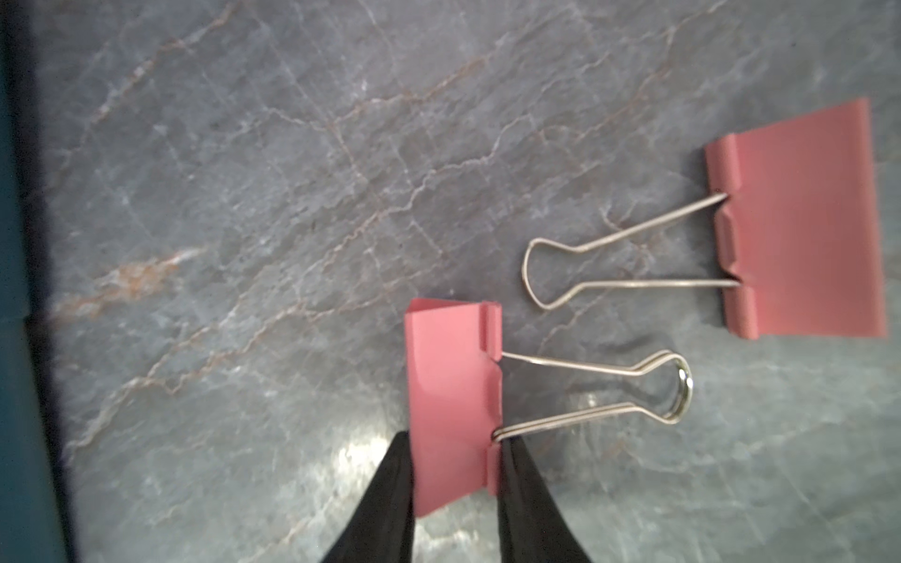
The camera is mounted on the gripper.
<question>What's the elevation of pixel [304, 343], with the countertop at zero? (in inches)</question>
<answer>Its height is 0.0 inches.</answer>
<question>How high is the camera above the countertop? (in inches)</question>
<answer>The camera is at 3.7 inches.</answer>
